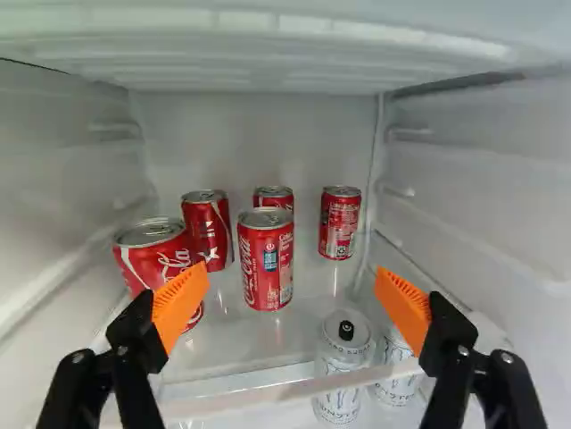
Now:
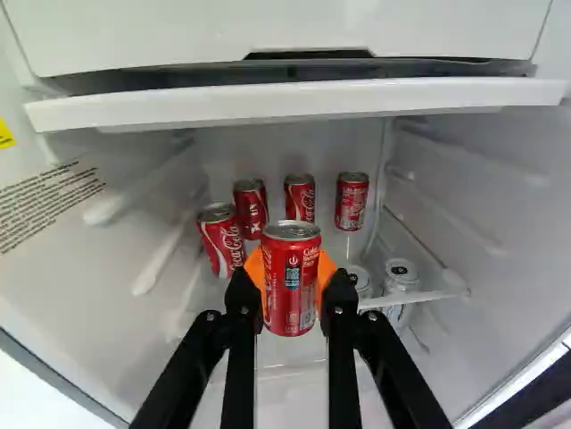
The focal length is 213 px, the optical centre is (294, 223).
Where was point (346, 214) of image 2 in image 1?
[334, 237]
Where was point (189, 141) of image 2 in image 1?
[126, 134]
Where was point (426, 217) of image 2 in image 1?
[433, 242]
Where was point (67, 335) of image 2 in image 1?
out of view
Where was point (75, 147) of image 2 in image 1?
out of view
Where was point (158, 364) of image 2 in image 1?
out of view
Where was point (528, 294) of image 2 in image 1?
out of view
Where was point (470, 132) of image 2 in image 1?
[494, 128]
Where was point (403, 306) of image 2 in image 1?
hidden
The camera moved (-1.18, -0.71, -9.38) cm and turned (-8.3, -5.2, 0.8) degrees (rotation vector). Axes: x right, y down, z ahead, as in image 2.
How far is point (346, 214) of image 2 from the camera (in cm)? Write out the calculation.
Match in image 1: (334, 237)
Lens distortion: small
Without the rotation = (334, 237) rotated by (8.3, 5.2, -0.8) degrees = (354, 205)
Disparity in y = 205 - 214 = -9 px, too small to triangulate
Estimated depth: about 39.9 cm
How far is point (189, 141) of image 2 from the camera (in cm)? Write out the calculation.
Match in image 1: (126, 134)
Lens distortion: small
Without the rotation = (126, 134) rotated by (8.3, 5.2, -0.8) degrees = (144, 105)
Disparity in x = 144 - 189 = -45 px
Pixels from centre = 144 - 294 = -150 px
Depth = (focal length * move right - pixels from centre * move ahead) / disparity = (213 * (-1.18) - (-150) * (-9.38)) / (-45) = (-251.34 - 1407) / (-45) = -1658.34 / (-45) = 36.9 cm
